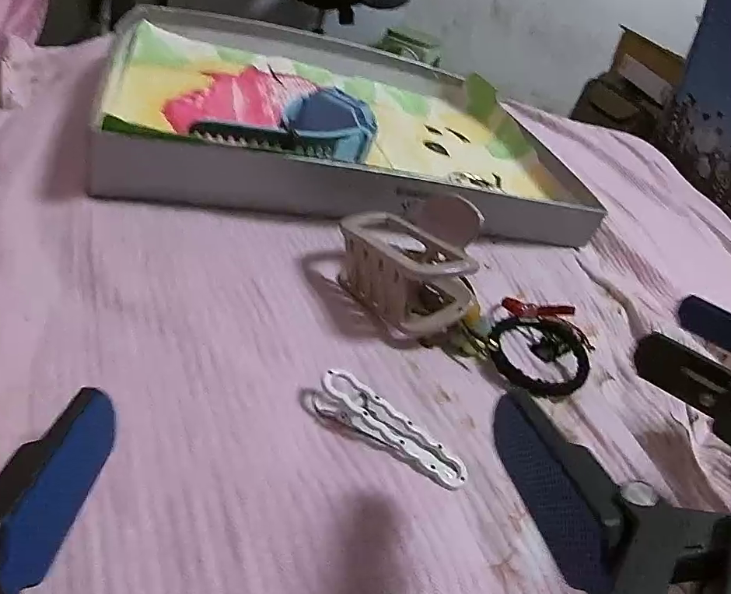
point (582,315) minus the white hair clip at (390,430) depth: 12.4 cm
